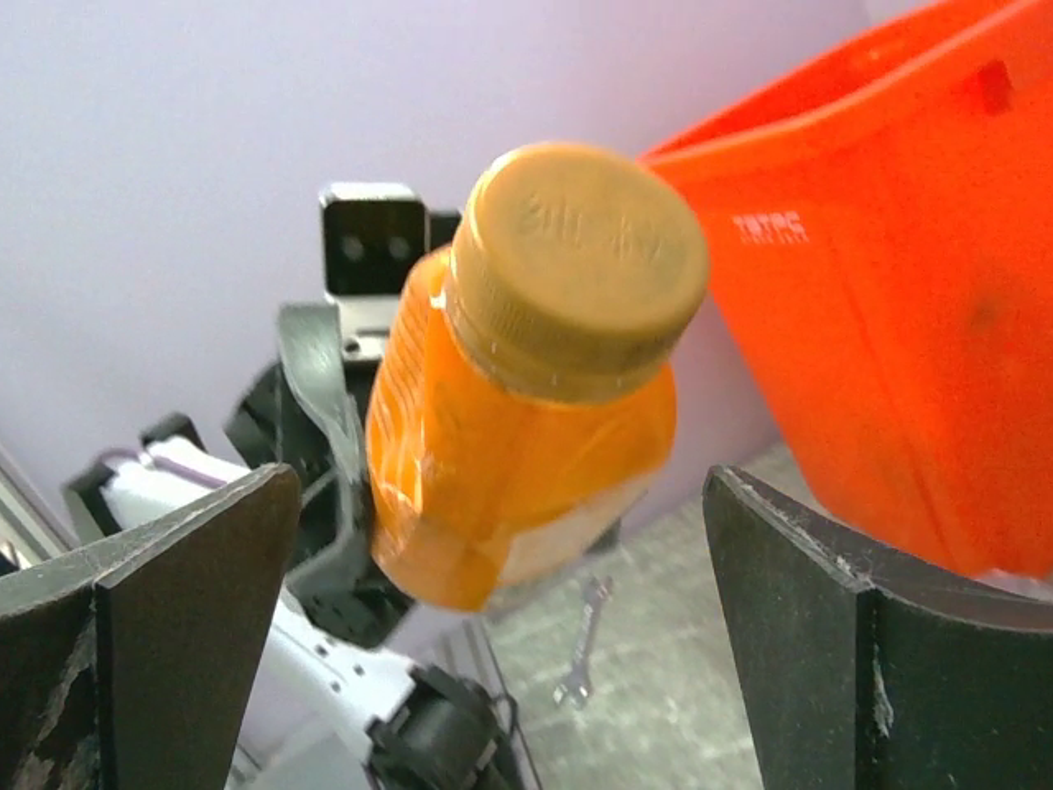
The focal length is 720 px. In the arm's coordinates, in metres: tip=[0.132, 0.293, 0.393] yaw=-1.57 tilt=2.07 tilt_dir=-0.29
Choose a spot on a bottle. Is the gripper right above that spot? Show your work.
Bottle: pixel (524, 395)
Going straight down, the gripper lands at: (502, 481)
Error right in the image ≈ 0.017 m
Error up in the image ≈ -0.028 m, ignoring height (the point only appears above the landing spot because of the viewpoint)
Image right, in the arm's axes = (cos(yaw), sin(yaw)) = (cos(-1.57), sin(-1.57)) = (0.001, -1.000)
Image up, in the arm's axes = (-sin(yaw), cos(yaw)) = (1.000, 0.001)
Move = error right * image right + error up * image up = 0.017 * (0.001, -1.000) + (-0.028) * (1.000, 0.001) = (-0.028, -0.017) m
Target = tip + move = (0.132, 0.293) + (-0.028, -0.017) = (0.104, 0.276) m
Length of the move = sqrt((-0.028)^2 + (-0.017)^2) = 0.033 m
Lined up (within 0.02 m)? 0.033 >= 0.02, so no
